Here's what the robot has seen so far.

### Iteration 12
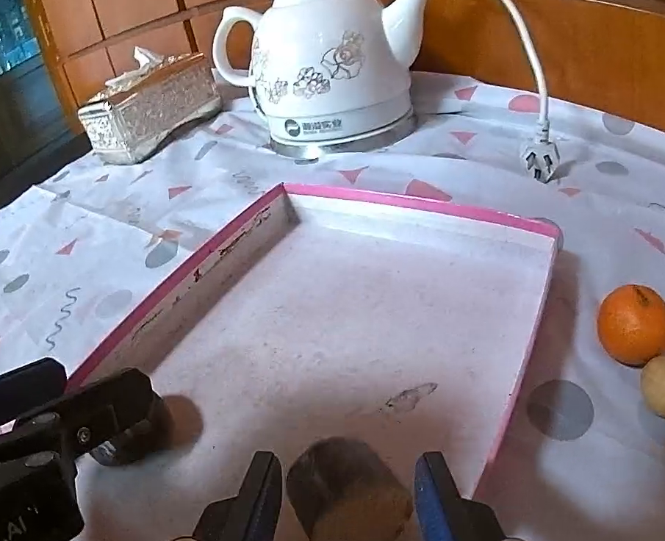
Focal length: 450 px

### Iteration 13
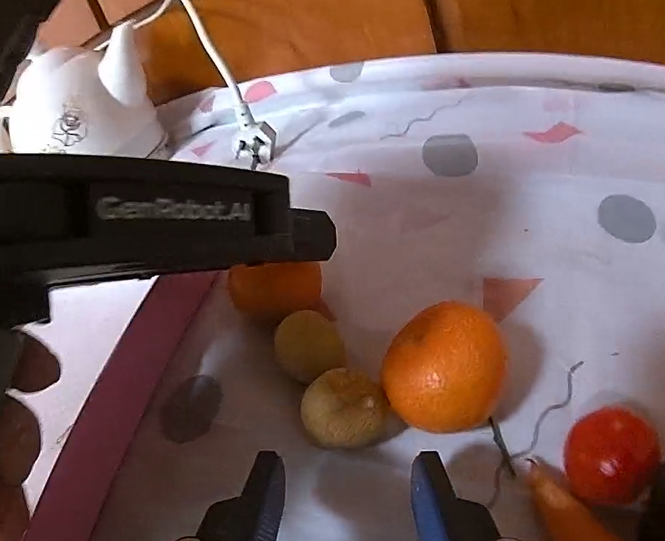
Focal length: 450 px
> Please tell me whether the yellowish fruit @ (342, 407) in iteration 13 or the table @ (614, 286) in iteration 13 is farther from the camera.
The table
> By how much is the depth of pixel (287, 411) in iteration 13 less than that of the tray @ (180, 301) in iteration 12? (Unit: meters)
0.095 meters

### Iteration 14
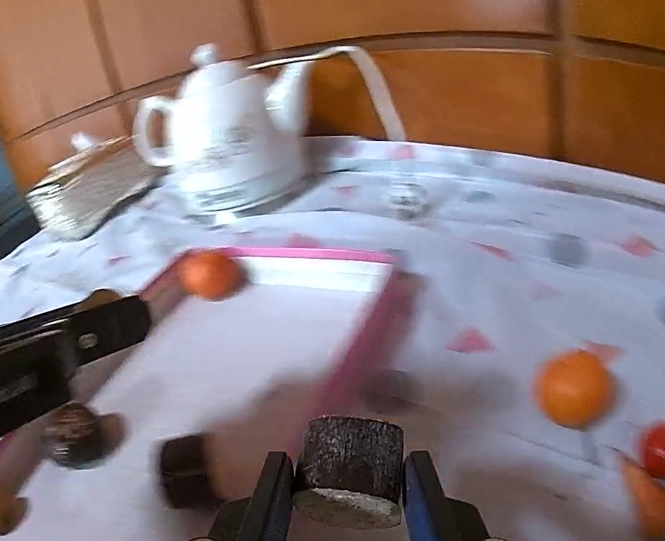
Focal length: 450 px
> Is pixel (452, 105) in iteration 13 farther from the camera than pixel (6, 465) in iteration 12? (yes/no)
Yes
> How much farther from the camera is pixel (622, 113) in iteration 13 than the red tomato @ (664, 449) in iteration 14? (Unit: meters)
0.093 meters
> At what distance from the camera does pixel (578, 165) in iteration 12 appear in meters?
0.338 meters
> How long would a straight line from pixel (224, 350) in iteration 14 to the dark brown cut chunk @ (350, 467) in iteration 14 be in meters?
0.202 meters
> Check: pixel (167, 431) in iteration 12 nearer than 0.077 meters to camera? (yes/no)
No
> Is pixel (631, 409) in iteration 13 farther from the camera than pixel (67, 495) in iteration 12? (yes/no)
Yes
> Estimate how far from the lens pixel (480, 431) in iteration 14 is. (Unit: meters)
0.207 meters
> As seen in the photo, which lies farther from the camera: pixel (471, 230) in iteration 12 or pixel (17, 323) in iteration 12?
Pixel (17, 323) in iteration 12
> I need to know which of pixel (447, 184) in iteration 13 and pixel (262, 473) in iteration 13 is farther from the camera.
Pixel (447, 184) in iteration 13
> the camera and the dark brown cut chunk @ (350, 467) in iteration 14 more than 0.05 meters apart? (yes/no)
Yes
